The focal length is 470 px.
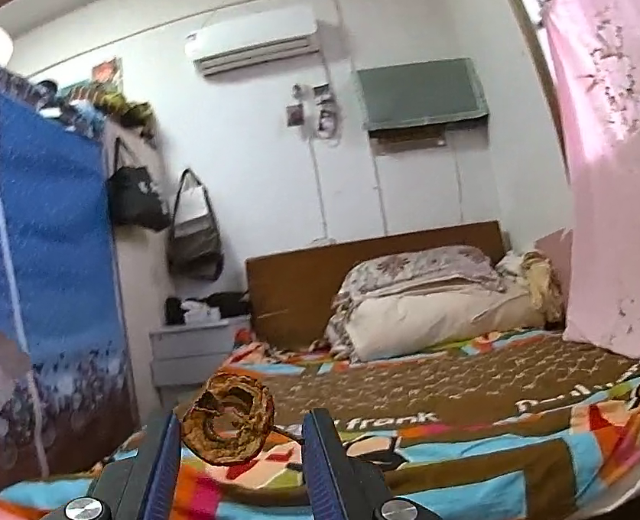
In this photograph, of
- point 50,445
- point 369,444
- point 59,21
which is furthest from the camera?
point 59,21

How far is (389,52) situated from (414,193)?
0.891m

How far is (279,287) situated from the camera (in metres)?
2.487

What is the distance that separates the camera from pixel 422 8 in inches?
104.46

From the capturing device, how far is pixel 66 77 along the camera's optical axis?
2.841m

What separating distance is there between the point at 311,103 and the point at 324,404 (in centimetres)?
193.4

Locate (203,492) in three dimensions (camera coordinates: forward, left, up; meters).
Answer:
(0.546, 0.144, -0.302)

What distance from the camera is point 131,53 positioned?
2802 mm

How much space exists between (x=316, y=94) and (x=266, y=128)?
357 mm

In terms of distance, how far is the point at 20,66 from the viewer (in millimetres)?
2912

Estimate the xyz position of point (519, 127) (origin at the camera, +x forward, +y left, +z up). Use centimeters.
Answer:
(204.9, -97.0, 63.4)

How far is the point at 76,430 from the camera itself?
1.303 meters

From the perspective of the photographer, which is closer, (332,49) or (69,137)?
(69,137)

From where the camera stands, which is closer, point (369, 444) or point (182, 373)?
point (369, 444)

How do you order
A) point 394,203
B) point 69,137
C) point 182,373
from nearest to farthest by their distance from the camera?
point 69,137, point 182,373, point 394,203

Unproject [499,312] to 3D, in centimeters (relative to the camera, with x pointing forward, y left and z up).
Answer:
(187.3, -76.2, -20.3)

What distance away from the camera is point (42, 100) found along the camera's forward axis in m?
1.489

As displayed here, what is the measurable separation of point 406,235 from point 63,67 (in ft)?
8.661

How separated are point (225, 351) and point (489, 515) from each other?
1.789 m

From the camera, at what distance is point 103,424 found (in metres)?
1.496

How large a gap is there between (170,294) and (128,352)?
0.655 m

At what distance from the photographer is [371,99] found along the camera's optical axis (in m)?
2.548

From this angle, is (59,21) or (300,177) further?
(59,21)
